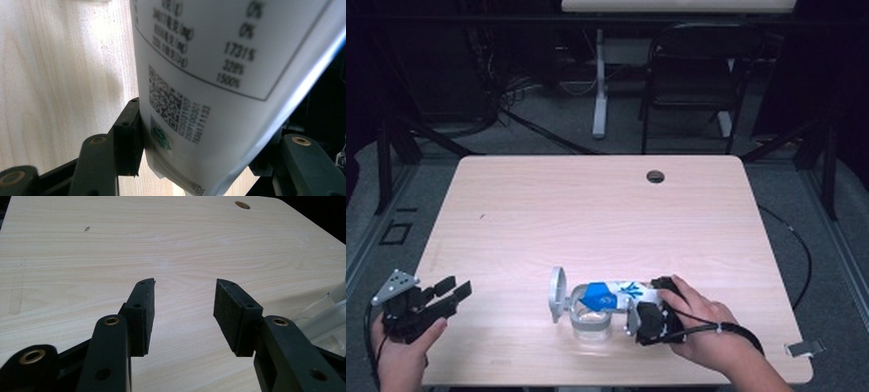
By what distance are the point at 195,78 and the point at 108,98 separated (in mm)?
128

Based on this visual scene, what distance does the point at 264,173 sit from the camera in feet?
0.259

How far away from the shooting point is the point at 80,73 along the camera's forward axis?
0.141m

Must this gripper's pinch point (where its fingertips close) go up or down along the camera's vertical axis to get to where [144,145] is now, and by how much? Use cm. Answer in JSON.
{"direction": "down", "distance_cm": 1.8}

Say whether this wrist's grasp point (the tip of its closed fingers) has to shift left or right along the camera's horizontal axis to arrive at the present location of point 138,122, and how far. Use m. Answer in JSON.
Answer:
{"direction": "left", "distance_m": 0.025}

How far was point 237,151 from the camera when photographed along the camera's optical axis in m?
0.061

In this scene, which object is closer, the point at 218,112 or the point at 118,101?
the point at 218,112

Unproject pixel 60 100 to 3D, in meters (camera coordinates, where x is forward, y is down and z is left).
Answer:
(0.133, 0.002, 0.085)

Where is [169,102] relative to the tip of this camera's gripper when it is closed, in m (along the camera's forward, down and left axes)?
(-0.053, -0.005, 0.010)

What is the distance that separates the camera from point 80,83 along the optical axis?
5.58 inches

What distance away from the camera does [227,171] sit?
0.230ft

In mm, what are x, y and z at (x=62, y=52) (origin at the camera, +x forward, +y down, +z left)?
(131, -34, 82)

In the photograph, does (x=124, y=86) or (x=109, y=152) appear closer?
(x=109, y=152)

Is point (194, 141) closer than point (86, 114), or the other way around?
point (194, 141)

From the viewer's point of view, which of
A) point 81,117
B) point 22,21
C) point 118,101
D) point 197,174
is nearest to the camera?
point 197,174

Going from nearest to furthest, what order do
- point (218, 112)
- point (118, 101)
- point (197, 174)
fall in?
point (218, 112) → point (197, 174) → point (118, 101)

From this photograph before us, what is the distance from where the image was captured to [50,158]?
5.22 inches

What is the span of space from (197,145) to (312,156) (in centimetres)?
3.9

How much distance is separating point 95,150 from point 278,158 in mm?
71

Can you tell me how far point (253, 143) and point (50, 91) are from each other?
0.137 meters

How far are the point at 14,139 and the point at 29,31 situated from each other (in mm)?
72

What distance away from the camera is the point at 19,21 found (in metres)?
0.113

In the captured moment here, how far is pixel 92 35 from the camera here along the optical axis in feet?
0.474

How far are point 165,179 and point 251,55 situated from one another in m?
0.215

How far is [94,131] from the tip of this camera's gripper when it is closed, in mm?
90

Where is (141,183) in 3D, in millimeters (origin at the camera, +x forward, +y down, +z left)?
(194, 94, 34)

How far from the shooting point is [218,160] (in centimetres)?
6.5
